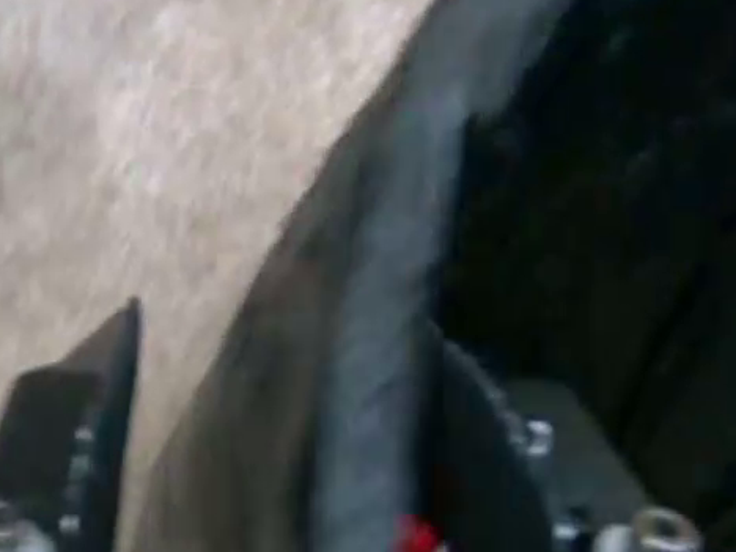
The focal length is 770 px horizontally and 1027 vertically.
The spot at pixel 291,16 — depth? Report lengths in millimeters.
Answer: 497 millimeters
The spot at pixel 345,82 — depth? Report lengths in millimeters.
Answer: 502 millimeters
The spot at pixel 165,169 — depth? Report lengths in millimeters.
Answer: 414 millimeters
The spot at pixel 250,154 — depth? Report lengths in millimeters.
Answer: 446 millimeters
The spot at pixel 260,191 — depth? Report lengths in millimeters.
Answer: 441 millimeters
